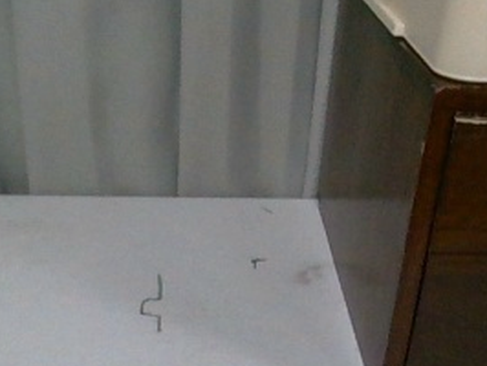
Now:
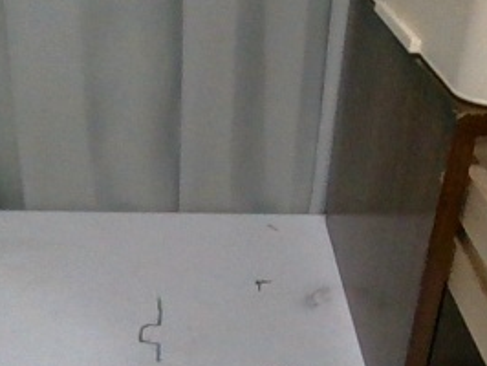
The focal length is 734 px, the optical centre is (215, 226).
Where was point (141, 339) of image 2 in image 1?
[143, 312]
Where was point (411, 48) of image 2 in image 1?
[395, 32]
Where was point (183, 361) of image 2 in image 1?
[183, 332]
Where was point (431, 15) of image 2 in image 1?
[413, 0]
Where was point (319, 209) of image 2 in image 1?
[312, 193]
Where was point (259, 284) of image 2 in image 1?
[254, 262]
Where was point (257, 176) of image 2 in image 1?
[252, 161]
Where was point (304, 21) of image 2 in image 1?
[297, 11]
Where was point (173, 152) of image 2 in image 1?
[171, 139]
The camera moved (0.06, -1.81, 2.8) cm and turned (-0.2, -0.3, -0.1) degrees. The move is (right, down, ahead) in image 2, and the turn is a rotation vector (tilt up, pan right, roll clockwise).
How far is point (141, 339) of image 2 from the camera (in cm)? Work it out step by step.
Match in image 1: (143, 312)
Lens distortion: small
With the camera's turn undone = (143, 312) rotated by (0.2, 0.3, 0.1) degrees = (147, 309)
Shift in y = 309 - 339 = -30 px
Pixels from centre = 309 - 226 = 83 px
Depth = (focal length * move down - pixels from centre * move ahead) / shift = (734 * (-1.81) - 83 * 2.8) / (-30) = (-1328.54 - 232.4) / (-30) = -1560.94 / (-30) = 52.0 cm
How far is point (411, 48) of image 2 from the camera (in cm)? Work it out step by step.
Match in image 1: (395, 32)
Lens distortion: small
With the camera's turn undone = (395, 32) rotated by (0.2, 0.3, 0.1) degrees = (400, 29)
Shift in y = 29 - 48 = -19 px
Pixels from centre = 29 - 226 = -197 px
Depth = (focal length * move down - pixels from centre * move ahead) / shift = (734 * (-1.81) - (-197) * 2.8) / (-19) = (-1328.54 - (-551.6)) / (-19) = -776.94 / (-19) = 40.9 cm
